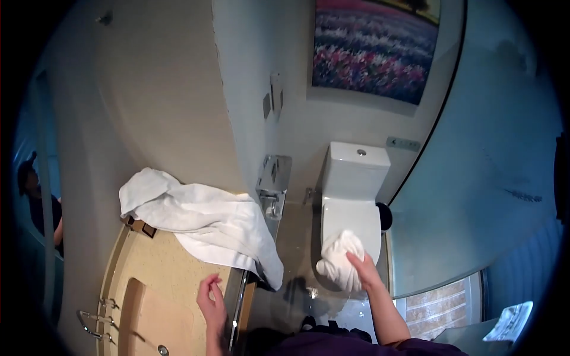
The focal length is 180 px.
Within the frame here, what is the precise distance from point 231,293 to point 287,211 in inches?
37.82

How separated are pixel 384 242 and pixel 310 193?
2.553 ft

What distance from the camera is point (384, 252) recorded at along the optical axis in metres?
1.277

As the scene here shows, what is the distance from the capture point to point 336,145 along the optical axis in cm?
100.1

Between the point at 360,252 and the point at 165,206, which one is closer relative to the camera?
the point at 360,252

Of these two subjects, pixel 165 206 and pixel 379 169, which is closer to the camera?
pixel 165 206

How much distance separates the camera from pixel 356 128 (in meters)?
0.969

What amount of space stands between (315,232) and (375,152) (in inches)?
31.58

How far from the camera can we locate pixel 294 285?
1.155 metres

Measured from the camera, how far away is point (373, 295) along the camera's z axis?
1.112ft

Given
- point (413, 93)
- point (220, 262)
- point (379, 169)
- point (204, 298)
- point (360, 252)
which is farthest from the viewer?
point (379, 169)

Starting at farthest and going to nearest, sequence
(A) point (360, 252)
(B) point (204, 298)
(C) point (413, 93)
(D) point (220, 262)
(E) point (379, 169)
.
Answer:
1. (E) point (379, 169)
2. (C) point (413, 93)
3. (D) point (220, 262)
4. (A) point (360, 252)
5. (B) point (204, 298)

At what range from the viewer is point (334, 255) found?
42.6cm

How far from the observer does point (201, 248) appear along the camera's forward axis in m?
0.544

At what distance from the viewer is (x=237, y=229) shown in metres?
0.575

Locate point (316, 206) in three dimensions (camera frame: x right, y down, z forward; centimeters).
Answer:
(22.1, 24.2, 153.7)

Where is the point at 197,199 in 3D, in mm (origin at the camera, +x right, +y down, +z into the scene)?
(-353, 78, 621)

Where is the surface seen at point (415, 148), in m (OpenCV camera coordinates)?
(0.828, -0.198, 0.993)

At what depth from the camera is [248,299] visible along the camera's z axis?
2.727ft

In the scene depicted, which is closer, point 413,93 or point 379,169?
point 413,93

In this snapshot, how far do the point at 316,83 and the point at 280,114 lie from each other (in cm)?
27.0

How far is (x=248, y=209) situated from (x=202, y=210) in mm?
175

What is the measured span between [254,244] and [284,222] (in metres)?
0.830
